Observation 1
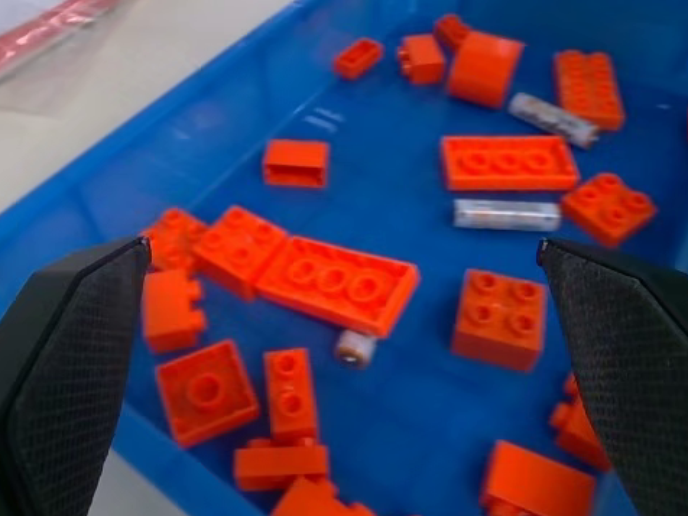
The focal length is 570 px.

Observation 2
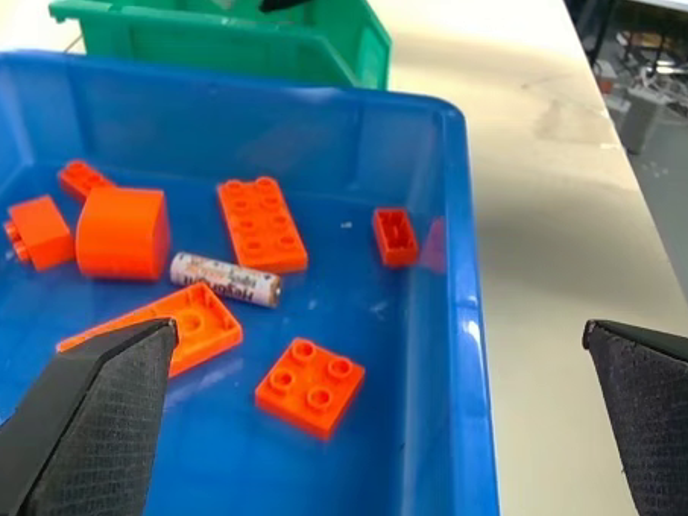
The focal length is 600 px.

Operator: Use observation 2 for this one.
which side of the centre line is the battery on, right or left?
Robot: left
